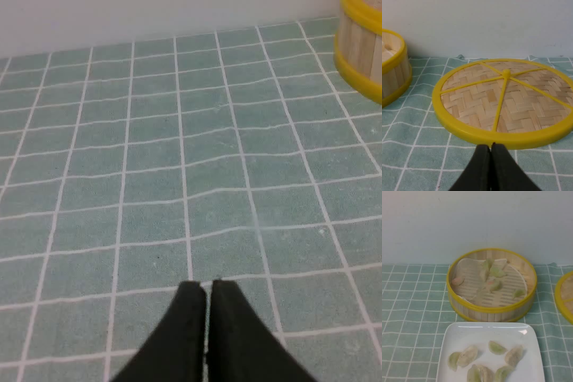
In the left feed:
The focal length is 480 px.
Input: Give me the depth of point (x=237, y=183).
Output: 14.1 in
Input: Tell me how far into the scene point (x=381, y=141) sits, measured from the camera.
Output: 14.9 in
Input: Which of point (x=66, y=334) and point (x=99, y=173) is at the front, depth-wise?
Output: Point (x=66, y=334)
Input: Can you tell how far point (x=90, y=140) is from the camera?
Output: 16.7 in
